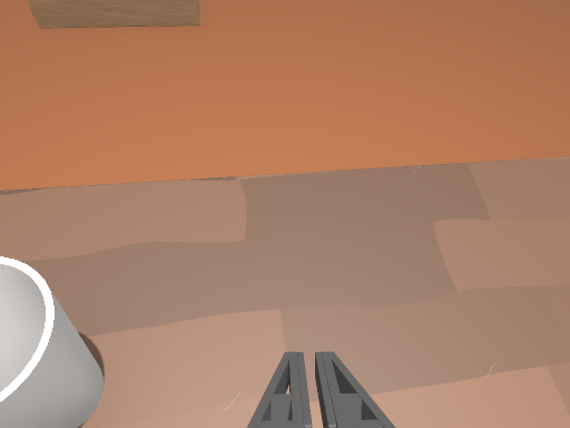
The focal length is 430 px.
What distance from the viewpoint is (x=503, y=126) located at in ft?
5.457

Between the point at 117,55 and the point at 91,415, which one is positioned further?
the point at 117,55

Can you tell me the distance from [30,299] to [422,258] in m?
0.247

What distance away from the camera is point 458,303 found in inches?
11.73

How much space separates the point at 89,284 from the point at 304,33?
183.5 centimetres

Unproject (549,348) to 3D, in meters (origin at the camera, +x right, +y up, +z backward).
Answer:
(0.173, -0.088, -0.285)

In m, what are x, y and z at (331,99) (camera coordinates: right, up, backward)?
(0.179, 0.443, -1.684)

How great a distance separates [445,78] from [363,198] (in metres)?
1.671

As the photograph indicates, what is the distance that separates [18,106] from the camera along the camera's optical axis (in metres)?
1.560

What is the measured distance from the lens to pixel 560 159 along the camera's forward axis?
37.9 cm

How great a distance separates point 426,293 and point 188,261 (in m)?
0.167

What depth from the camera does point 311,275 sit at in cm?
30.2

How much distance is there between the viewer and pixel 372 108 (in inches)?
65.81

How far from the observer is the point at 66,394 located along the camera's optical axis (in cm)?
19.8

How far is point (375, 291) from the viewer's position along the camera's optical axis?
299mm

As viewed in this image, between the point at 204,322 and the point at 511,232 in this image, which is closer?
the point at 204,322
